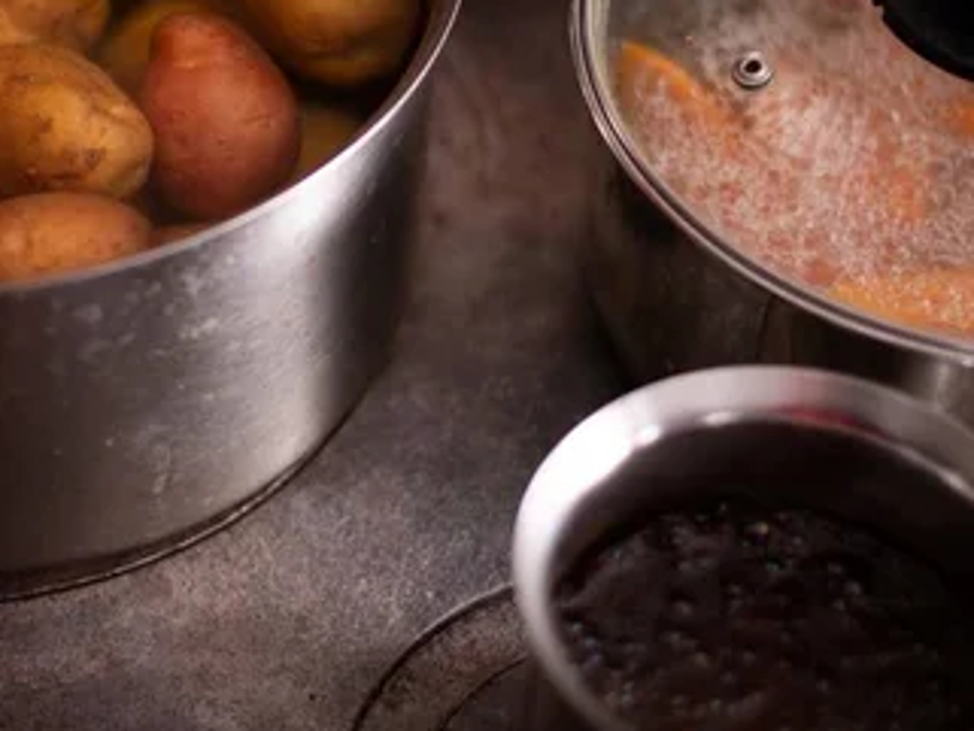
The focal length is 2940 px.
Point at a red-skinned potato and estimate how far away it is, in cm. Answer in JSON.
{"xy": [216, 116], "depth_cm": 81.1}
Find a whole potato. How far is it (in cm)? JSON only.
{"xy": [28, 241], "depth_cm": 77.3}
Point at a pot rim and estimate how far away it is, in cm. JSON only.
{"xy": [838, 420], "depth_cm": 72.6}
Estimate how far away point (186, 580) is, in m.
0.86
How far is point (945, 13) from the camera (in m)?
0.77
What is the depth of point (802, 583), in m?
0.74
